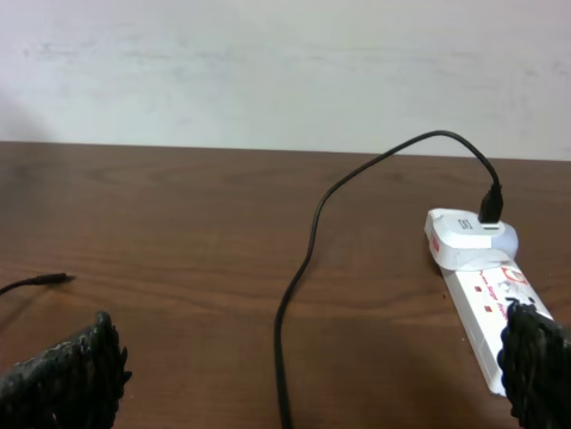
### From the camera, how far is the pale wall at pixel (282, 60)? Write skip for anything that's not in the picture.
553 mm

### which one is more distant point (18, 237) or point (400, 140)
Point (400, 140)

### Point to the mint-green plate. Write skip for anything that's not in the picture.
skip

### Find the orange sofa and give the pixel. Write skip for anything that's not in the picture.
skip

